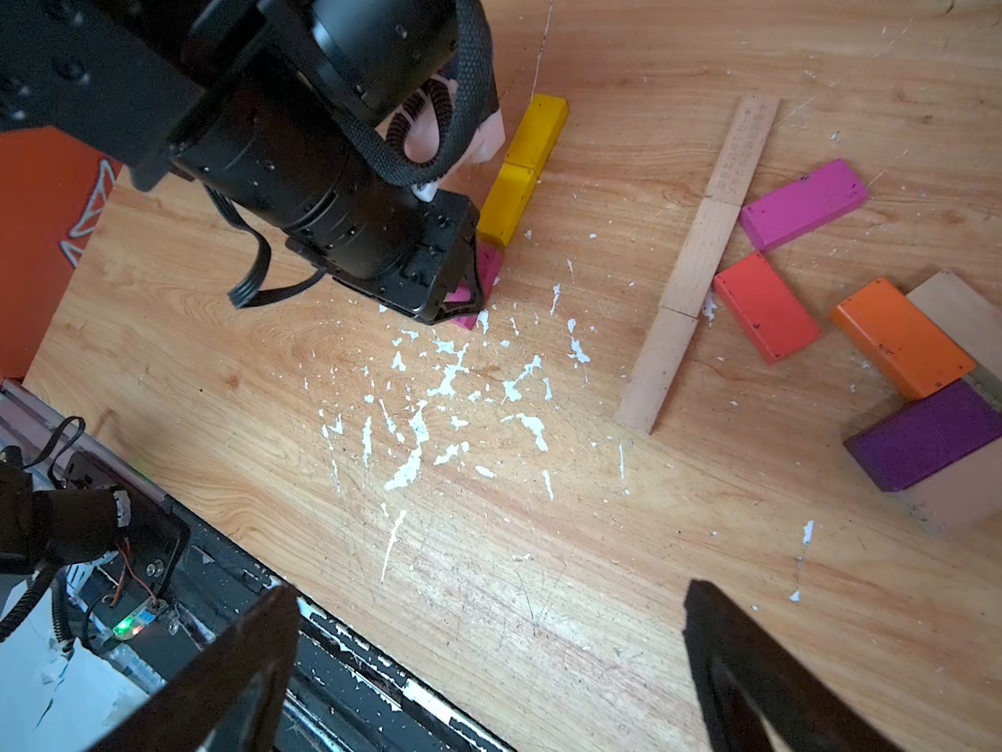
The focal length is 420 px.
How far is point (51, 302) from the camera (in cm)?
56.6
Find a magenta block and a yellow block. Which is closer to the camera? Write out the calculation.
Magenta block: at (795, 210), depth ≈ 26.3 cm
Yellow block: at (511, 189), depth ≈ 33.6 cm
Comparison: 26.3 < 33.6
Answer: magenta block
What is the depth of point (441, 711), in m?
0.283
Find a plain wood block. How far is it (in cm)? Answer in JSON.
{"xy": [950, 494], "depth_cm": 21.0}
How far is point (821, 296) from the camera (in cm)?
26.1
